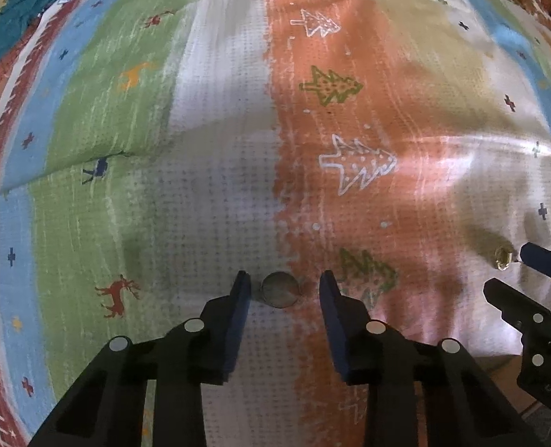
Which has the lower depth value, the spot at pixel (200, 319) or the spot at pixel (298, 310)? Return JSON.

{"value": "spot at pixel (200, 319)"}

Which has the lower depth value, the spot at pixel (218, 71) or the spot at pixel (349, 280)? Return JSON.

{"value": "spot at pixel (349, 280)"}

Which has the lower depth value, the spot at pixel (184, 358) or the striped bedspread @ (237, 129)? Return JSON.

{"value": "spot at pixel (184, 358)"}

Which has the lower depth value, the spot at pixel (119, 246) or the spot at pixel (227, 98)? Return JSON.

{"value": "spot at pixel (119, 246)"}

Now find how far the spot at pixel (218, 71) is from the striped bedspread @ (237, 129). [m] Return JSON.

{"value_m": 0.055}

